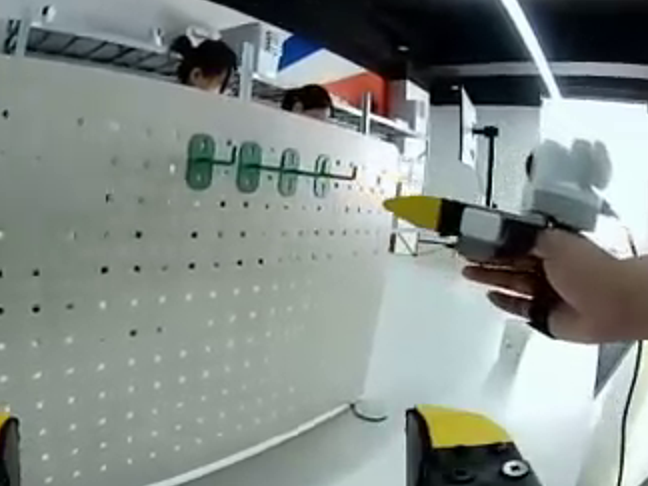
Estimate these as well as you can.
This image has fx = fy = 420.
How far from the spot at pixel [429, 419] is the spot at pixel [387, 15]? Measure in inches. Looks like 161.6 inches.
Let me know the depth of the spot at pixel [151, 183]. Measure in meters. 0.285 meters.
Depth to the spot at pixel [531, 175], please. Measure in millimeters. About 327 millimeters.
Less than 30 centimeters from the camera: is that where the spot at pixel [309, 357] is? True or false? false
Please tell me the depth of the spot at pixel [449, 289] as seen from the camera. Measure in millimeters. About 1535 millimeters.
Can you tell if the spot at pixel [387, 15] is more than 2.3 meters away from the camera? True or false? true
